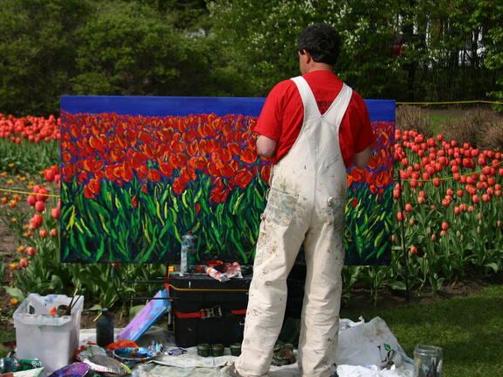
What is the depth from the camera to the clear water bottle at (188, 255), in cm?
487.9
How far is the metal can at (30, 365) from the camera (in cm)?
433.2
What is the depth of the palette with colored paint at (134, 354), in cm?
460.9
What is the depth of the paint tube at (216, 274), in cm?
469.9
